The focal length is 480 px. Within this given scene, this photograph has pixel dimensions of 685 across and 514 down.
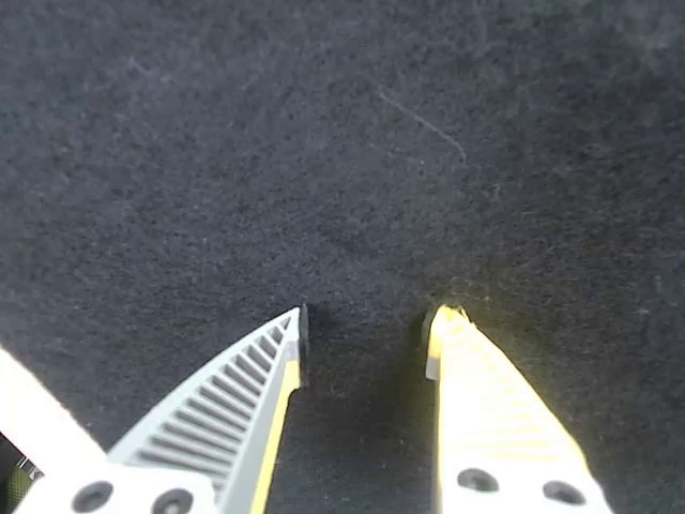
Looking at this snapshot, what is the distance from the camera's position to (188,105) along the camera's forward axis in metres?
0.14

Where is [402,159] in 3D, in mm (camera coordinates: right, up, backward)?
(17, 28, -137)

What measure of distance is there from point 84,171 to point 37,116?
2.0cm

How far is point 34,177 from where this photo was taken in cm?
15.1

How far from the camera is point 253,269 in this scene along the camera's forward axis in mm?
154

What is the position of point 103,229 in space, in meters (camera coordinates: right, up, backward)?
(-0.076, 0.009, -0.155)

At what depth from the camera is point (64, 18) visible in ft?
0.44

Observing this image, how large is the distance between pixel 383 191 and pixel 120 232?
0.08 m

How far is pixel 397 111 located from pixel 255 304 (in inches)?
2.97

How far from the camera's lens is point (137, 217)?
152 millimetres

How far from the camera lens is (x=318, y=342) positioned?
16.2 centimetres

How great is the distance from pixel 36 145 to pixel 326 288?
9.9 cm

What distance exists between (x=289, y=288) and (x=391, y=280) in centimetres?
3.3

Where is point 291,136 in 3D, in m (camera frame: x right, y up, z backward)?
(-0.015, 0.036, -0.141)

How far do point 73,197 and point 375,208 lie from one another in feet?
0.31

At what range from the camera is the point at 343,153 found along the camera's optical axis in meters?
0.14

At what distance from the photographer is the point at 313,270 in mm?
152

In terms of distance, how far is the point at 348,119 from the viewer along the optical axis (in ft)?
0.45
